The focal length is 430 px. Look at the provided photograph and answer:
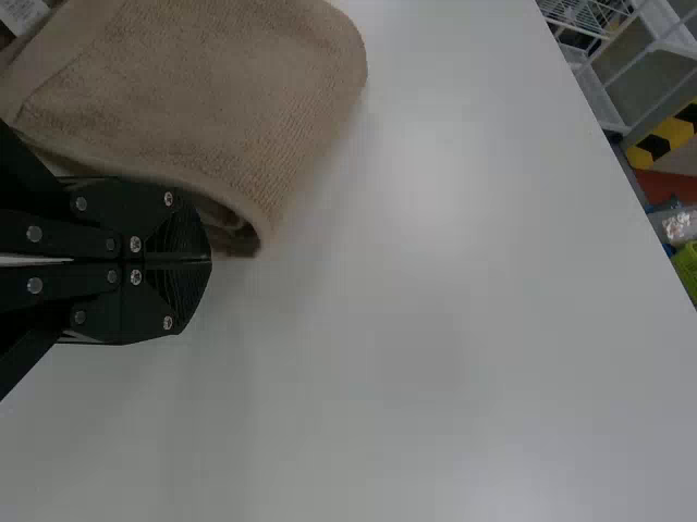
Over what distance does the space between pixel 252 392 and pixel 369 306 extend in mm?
80

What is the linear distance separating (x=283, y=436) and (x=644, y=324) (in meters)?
0.272

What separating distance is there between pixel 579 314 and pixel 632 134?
2.159 metres

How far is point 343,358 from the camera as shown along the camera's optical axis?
22.4cm

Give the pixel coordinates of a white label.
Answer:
[22, 13]

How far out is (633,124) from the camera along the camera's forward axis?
198.4cm

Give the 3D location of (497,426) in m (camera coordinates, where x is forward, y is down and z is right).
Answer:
(0.234, 0.093, 0.079)

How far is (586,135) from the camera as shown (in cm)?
41.0

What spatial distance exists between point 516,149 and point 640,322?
16.5 centimetres

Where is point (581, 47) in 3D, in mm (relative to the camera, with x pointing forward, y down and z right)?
(2193, -1095, 1174)

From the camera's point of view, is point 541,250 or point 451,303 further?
point 541,250

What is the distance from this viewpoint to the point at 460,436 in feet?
0.738

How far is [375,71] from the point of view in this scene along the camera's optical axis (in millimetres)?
349

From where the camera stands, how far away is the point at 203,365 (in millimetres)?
199

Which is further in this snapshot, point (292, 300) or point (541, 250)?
point (541, 250)

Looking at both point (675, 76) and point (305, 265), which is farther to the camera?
point (675, 76)

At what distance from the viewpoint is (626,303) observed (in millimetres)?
315

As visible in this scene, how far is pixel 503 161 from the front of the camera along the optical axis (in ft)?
1.141
